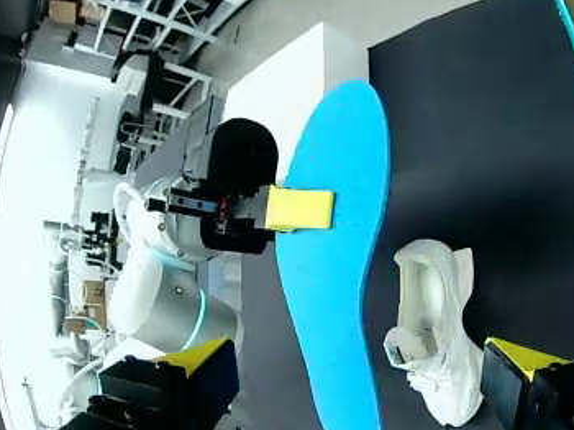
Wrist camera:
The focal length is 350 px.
direct distance the point at x=110, y=199–the insole at x=332, y=292 ... 421 centimeters
nearer the camera, the insole at x=332, y=292 or the point at x=82, y=74 ... the insole at x=332, y=292
the point at x=373, y=13 distance from viewpoint ... 178 centimeters
camera distance the point at x=228, y=269 minus the point at x=425, y=74 ... 49 centimeters
3D distance between the point at x=82, y=74 and the point at x=425, y=74 ... 495 centimeters
the point at x=110, y=199 depth from viewpoint ... 379 centimeters
nearest to cam (the point at x=412, y=273|the point at x=284, y=9) ... the point at x=412, y=273
